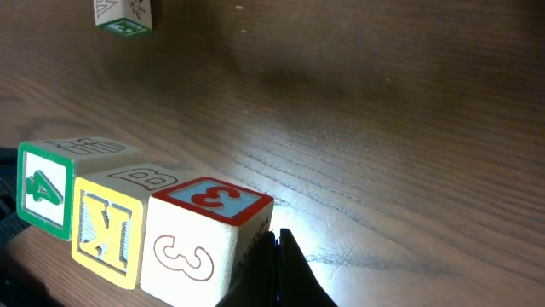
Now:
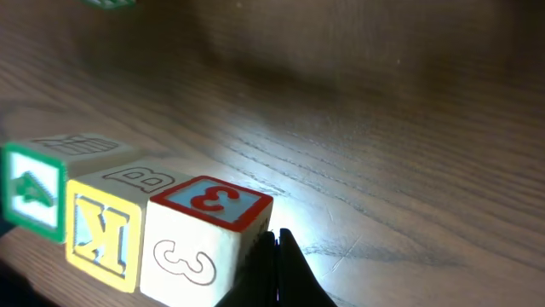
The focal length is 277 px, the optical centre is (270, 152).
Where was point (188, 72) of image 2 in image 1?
[198, 92]
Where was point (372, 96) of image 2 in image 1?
[364, 113]
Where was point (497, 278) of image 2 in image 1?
[490, 287]
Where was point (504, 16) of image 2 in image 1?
[481, 40]
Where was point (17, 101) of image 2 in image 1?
[46, 118]
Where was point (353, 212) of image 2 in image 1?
[349, 221]
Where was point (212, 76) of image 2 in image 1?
[219, 95]
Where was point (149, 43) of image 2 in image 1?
[164, 65]
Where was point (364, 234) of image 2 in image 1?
[360, 243]
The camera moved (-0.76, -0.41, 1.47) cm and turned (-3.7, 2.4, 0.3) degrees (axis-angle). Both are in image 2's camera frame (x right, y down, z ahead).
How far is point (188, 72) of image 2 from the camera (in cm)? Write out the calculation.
Match in image 1: (198, 92)
Lens distortion: small
With the camera's turn undone = (198, 92) rotated by (3.7, -2.4, -0.3) degrees = (184, 73)
Parallax in x = 184 - 188 = -4 px, too small to triangulate
Estimated depth ~ 20.1 cm
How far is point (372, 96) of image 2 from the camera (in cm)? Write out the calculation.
Match in image 1: (364, 113)
Lens distortion: small
With the camera's turn undone = (364, 113) rotated by (3.7, -2.4, -0.3) degrees = (352, 95)
Parallax in x = 352 - 372 = -20 px
Pixels from centre = 352 - 270 = 82 px
Depth = (focal length * move right - pixels from centre * move ahead) / parallax = (277 * (-0.76) - 82 * 1.47) / (-20) = (-210.52 - 120.54) / (-20) = -331.06 / (-20) = 16.6 cm
